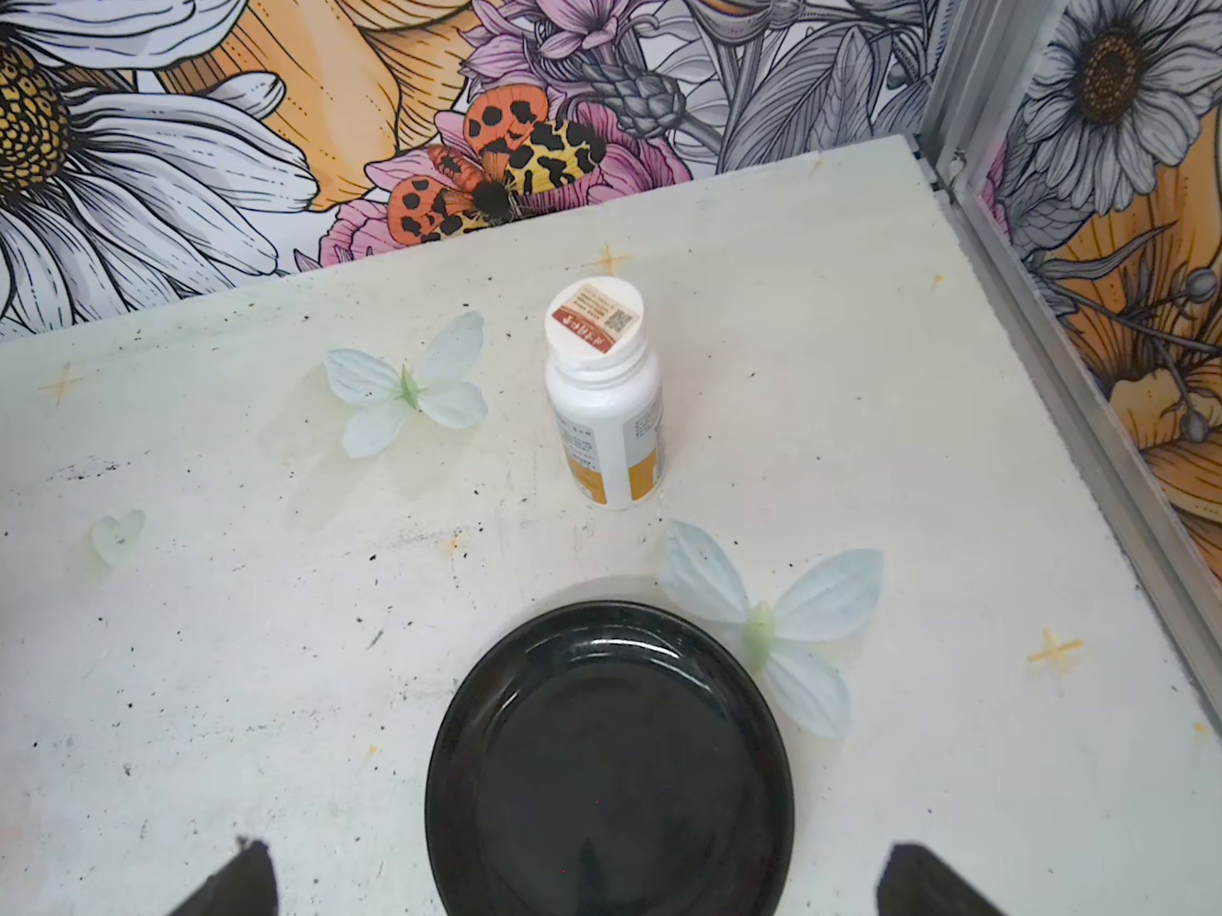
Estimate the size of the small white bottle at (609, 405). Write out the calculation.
Actual span ≈ 10.8 cm
Edge pixels: (578, 281), (635, 505)
Span in the image = √((635 − 578)² + (505 − 281)²) = 231 px
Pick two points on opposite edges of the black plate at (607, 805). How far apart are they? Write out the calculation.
Actual span ≈ 15.0 cm
Edge pixels: (424, 813), (794, 813)
Span in the image = 794 − 424 = 370 px
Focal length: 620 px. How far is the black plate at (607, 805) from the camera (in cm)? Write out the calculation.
Distance = focal length × actual span / span in the image = 620 × 15.0 / 370 = 25.1 cm
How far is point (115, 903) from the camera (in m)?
0.281
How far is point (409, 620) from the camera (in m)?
0.316
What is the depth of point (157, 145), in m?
0.358
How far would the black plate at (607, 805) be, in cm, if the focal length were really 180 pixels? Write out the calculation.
Distance = focal length × actual span / span in the image = 180 × 15.0 / 370 = 7.3 cm
